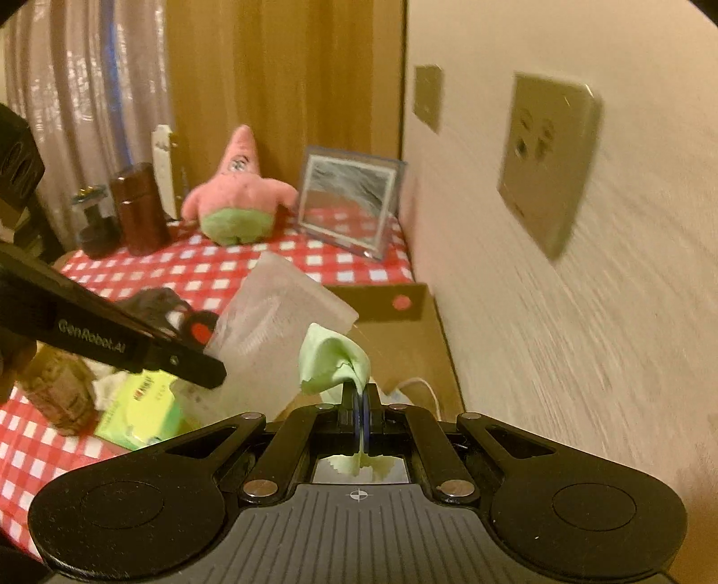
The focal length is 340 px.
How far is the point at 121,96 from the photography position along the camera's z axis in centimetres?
113.9

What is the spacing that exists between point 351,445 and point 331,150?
579 mm

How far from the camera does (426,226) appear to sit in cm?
48.1

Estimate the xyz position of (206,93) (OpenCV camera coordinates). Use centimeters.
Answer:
(-32.8, -46.8, 56.3)

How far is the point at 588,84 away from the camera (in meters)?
0.10

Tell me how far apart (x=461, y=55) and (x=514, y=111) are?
0.15m

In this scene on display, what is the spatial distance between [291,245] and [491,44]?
0.52 m

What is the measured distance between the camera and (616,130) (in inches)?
3.55

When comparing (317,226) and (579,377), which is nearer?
(579,377)

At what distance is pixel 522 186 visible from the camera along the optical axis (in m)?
0.18

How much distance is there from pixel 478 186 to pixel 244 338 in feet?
0.73

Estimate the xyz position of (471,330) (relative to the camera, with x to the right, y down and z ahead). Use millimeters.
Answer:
(102, 18, 289)

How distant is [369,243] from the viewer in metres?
0.58

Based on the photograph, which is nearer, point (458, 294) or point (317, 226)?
point (458, 294)

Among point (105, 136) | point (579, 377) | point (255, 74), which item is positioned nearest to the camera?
point (579, 377)

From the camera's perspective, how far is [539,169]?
5.97 inches

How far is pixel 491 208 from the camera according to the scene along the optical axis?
0.773 feet
